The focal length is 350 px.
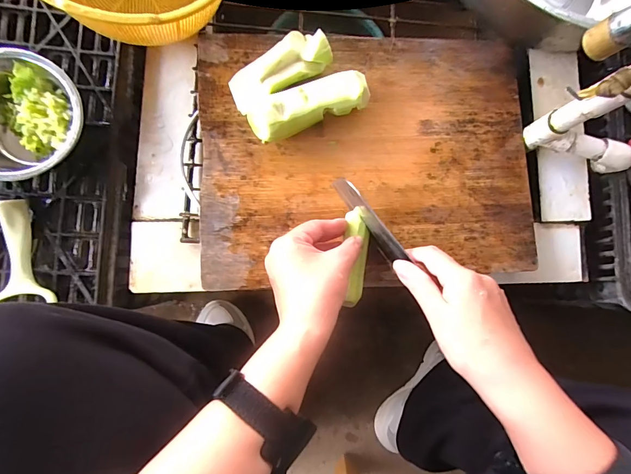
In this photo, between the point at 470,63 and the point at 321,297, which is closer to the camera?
the point at 321,297

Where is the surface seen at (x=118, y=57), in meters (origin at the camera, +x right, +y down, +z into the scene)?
(-0.228, -0.210, 0.438)

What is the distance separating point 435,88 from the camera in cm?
43.7

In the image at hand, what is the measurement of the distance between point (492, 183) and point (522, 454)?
29.6 cm

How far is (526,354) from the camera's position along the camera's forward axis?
266 millimetres

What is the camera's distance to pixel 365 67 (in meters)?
0.436

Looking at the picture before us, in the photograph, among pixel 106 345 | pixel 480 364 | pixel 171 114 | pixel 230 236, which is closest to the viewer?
pixel 480 364

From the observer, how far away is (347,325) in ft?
2.350

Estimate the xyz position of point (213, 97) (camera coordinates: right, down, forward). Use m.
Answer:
(-0.117, -0.162, 0.424)

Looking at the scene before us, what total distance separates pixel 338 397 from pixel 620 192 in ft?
1.909

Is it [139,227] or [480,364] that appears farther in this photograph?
[139,227]

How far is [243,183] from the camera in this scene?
41.7 centimetres

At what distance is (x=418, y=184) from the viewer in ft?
1.381

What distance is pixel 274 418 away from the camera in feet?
0.868

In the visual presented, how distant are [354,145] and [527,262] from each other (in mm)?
257

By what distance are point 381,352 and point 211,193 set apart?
47.5cm

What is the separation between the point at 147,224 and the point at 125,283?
74mm

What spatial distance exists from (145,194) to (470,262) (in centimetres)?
40.1

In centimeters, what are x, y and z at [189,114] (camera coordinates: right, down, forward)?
(-15.2, -15.0, 44.8)

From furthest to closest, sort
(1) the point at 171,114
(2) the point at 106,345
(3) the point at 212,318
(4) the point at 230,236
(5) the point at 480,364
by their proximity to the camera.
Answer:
(3) the point at 212,318 → (1) the point at 171,114 → (4) the point at 230,236 → (2) the point at 106,345 → (5) the point at 480,364

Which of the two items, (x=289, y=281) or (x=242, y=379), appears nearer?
(x=242, y=379)

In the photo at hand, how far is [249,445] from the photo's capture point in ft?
0.820

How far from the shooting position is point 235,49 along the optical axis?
17.05 inches
